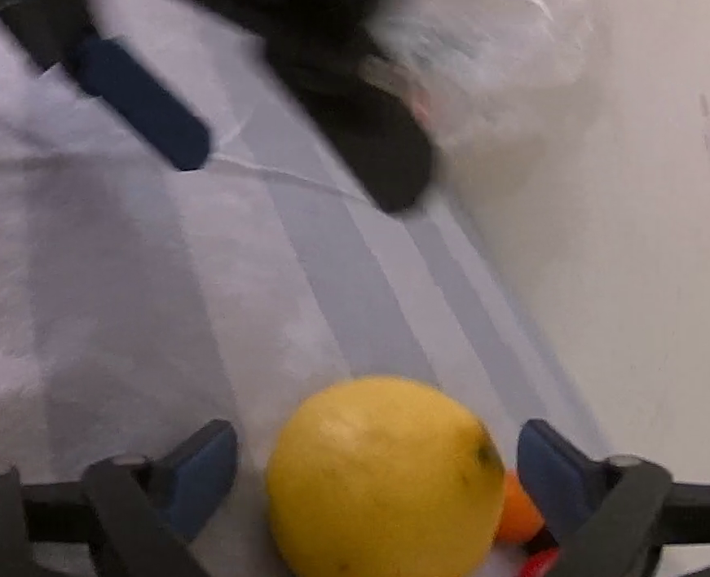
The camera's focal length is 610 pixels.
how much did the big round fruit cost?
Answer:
i can't tell what the fruit cost from a photo.
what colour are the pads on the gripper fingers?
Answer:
the pads are dark blue.
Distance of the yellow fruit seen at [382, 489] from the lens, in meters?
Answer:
0.120 m.
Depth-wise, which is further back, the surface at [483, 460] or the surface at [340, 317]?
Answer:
The surface at [340, 317].
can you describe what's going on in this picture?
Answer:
a big round yellow fruit sits between two gripper fingers at the bottom of the view, with smaller orange and red things partly hidden behind it. they're on a striped cloth, with some clear crinkly plastic near the top and a pale plain surface on the right.
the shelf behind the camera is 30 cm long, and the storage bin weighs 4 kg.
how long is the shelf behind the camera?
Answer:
the shelf is 30 cm long.
